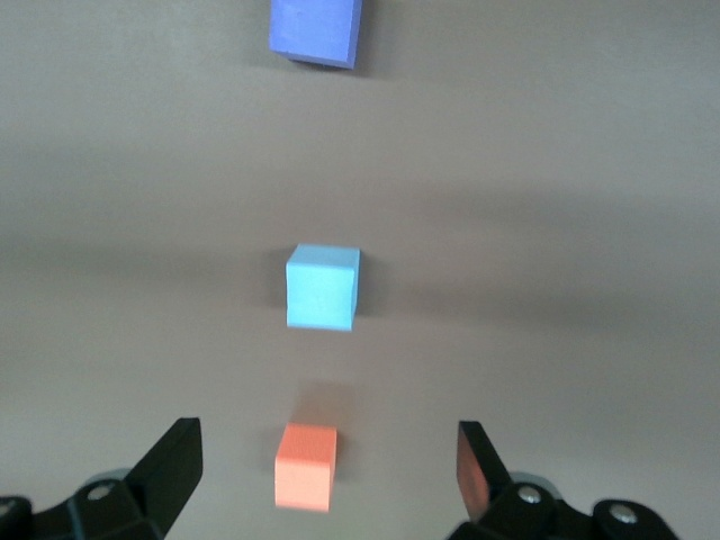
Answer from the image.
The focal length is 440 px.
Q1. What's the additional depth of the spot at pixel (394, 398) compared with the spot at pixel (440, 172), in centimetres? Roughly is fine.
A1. ~9 centimeters.

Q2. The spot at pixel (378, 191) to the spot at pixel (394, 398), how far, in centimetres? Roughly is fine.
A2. ~23 centimeters.

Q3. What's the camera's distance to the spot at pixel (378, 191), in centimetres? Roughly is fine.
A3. ~41 centimeters.

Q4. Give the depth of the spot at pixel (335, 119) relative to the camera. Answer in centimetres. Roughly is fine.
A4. ~39 centimeters.

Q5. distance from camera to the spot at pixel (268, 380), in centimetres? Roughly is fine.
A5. ~49 centimeters.

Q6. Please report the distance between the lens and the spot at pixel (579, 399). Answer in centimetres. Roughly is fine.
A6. ~48 centimeters.

